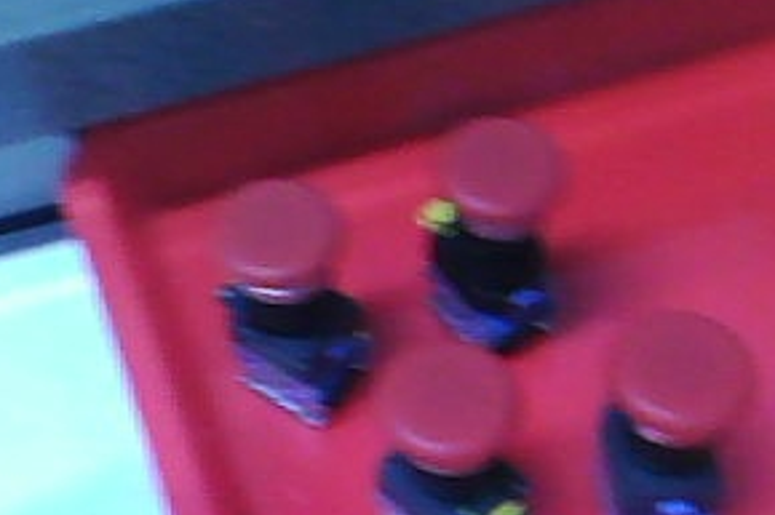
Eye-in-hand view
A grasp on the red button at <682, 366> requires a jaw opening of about 0.035m.
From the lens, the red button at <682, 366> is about 0.338m away.
